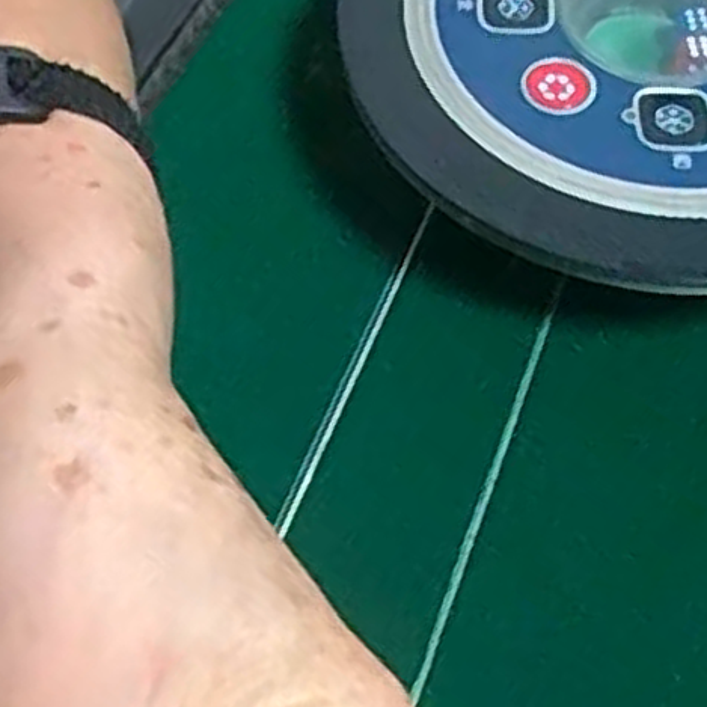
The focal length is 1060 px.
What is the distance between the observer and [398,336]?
0.322 m

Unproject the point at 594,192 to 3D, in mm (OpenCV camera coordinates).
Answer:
(65, -44, 276)

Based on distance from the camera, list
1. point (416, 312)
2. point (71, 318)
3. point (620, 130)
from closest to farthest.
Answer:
point (71, 318)
point (620, 130)
point (416, 312)

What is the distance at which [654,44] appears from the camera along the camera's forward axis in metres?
0.317

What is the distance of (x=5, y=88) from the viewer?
24.9 cm

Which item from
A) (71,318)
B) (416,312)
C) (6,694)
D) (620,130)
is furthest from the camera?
(416,312)

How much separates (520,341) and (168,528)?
0.524 ft

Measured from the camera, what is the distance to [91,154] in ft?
0.781

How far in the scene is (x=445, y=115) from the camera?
29.1 cm

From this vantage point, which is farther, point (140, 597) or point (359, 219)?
point (359, 219)

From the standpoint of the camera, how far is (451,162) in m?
0.285

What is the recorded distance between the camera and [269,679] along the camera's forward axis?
165 mm

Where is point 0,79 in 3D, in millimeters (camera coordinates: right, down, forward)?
(-81, -64, 250)

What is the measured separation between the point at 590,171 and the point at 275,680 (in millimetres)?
167

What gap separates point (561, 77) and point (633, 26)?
0.048 meters

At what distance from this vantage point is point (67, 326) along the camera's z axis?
192 mm

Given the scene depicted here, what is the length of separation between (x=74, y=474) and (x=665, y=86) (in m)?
0.204

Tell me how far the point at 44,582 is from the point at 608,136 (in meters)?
0.194

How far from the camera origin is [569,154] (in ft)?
0.929

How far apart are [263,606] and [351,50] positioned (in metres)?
0.188

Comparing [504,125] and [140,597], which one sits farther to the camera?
[504,125]

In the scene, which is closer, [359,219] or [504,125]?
[504,125]

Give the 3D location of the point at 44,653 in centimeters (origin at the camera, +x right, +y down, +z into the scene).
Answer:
(-4.2, 4.1, 15.7)
